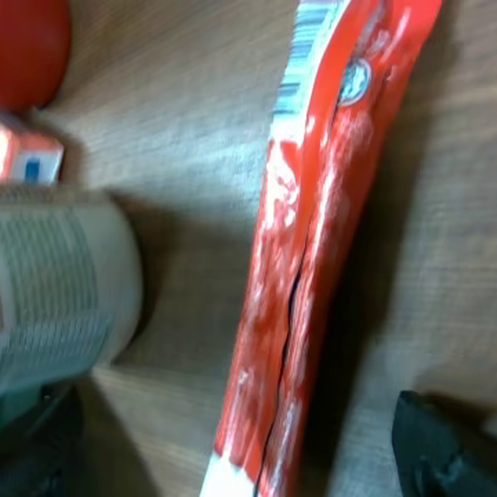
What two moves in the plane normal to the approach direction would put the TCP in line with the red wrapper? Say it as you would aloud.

right: two centimetres, then up: seven centimetres

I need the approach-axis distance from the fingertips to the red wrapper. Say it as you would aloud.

three centimetres

